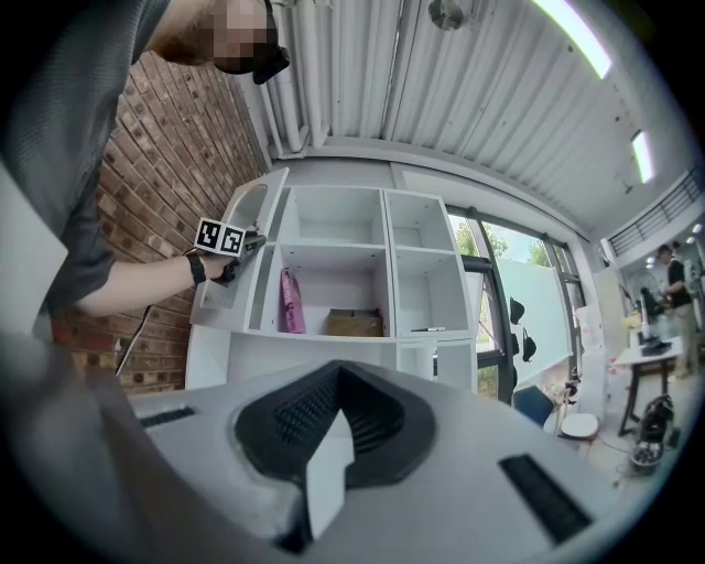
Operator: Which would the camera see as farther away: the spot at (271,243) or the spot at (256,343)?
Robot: spot at (256,343)
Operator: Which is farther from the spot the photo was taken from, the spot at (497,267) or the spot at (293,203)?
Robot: spot at (497,267)
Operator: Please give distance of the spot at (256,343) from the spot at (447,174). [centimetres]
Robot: 200.5
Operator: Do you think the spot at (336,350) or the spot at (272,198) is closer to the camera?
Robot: spot at (272,198)
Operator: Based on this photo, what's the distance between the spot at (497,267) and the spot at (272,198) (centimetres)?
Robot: 187.6
